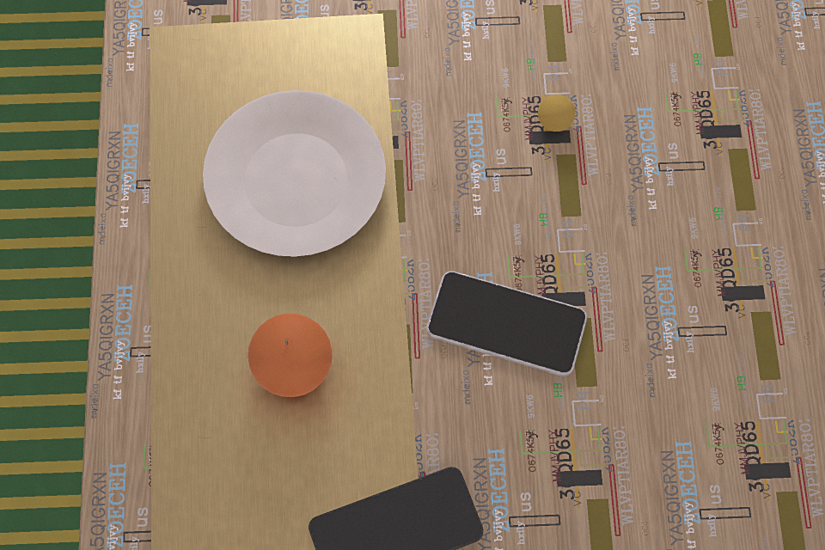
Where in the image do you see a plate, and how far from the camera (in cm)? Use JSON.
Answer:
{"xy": [294, 173], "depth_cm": 137.2}

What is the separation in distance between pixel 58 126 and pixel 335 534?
134.5cm

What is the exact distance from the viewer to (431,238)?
1.354m

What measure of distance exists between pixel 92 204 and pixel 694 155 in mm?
1250

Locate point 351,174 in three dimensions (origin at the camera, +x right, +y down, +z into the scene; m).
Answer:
(-0.065, -0.107, 1.371)

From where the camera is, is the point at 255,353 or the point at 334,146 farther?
the point at 334,146

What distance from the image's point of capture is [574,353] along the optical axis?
4.275 ft

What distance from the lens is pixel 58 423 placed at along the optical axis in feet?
7.050

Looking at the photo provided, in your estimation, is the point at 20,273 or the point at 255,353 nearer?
the point at 255,353

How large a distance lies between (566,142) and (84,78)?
126.5cm

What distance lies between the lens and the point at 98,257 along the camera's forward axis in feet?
4.405

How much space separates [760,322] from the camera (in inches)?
52.17

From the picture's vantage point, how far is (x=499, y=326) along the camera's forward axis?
4.306 feet

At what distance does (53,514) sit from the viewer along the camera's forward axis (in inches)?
82.53

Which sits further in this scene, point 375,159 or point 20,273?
point 20,273

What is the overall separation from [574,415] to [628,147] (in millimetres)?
305

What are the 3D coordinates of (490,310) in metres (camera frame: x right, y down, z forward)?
(0.079, 0.036, 1.318)

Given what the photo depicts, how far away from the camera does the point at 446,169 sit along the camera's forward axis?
1382mm
